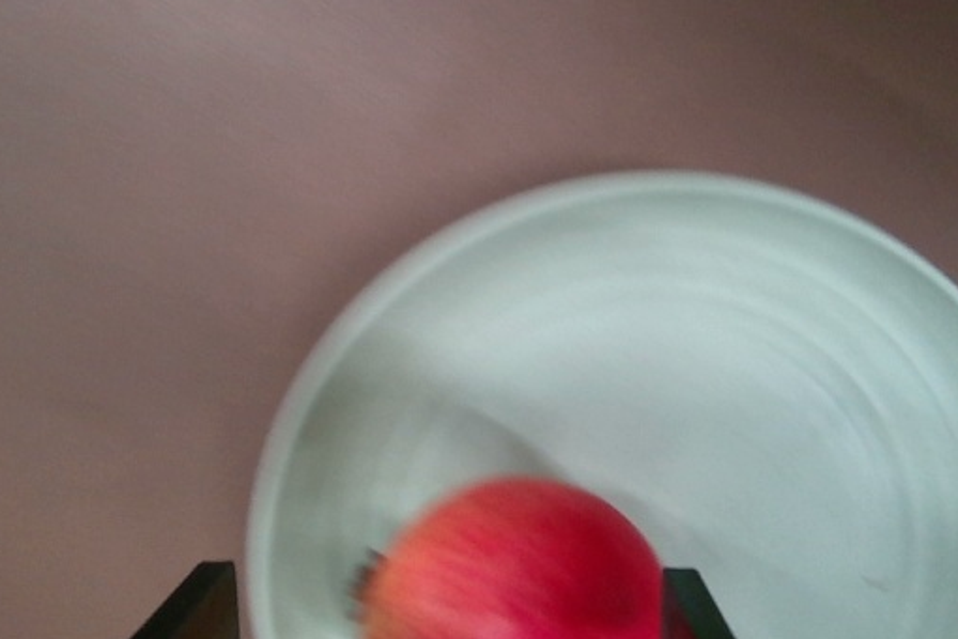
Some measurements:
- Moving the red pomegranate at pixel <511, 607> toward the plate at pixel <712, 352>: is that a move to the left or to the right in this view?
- right
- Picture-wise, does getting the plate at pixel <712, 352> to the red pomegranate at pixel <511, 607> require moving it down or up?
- down
